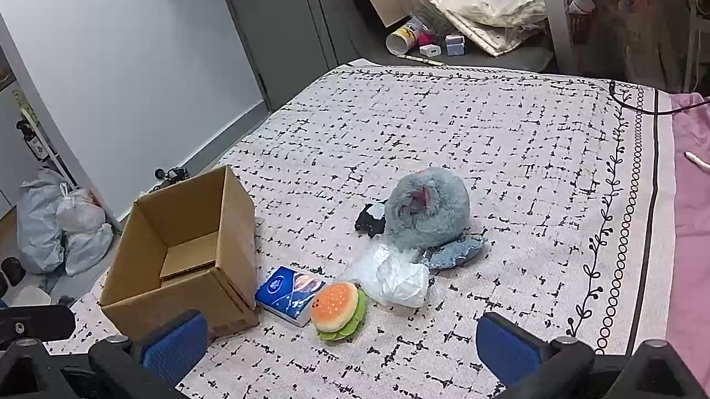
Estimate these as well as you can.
Could you check if the fluffy blue plush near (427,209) is to the left or right of the cardboard box near (184,254) in this image?
right
Is the fluffy blue plush wider than 4 cm across?
yep
